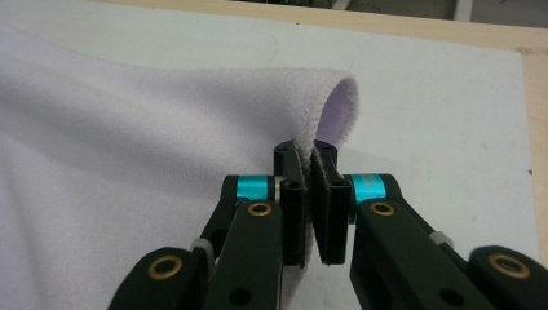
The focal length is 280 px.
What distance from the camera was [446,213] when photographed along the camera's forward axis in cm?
15.4

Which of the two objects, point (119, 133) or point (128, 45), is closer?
point (119, 133)

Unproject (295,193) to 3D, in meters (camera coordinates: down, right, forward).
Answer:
(0.011, 0.006, 0.078)

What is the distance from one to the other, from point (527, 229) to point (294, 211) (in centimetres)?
14.4

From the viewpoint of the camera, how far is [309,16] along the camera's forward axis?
32.4 centimetres

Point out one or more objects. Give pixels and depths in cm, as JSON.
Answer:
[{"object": "towel", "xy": [128, 129], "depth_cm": 16.8}]

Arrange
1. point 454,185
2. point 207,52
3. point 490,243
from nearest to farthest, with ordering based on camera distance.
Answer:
point 490,243 < point 454,185 < point 207,52

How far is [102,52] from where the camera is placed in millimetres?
305

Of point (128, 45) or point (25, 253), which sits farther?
point (128, 45)

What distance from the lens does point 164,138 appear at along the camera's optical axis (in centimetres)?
16.1

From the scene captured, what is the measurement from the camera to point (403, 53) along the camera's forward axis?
0.242 metres

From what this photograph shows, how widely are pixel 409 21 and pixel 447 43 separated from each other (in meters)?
0.070

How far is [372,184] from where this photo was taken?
81 millimetres

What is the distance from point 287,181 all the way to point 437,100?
0.176 meters

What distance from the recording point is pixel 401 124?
19.5 cm

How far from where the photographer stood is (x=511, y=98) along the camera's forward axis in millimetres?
198

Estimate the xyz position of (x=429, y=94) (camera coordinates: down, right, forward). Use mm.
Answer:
(-45, 117, 209)

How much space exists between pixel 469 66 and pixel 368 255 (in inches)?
8.95
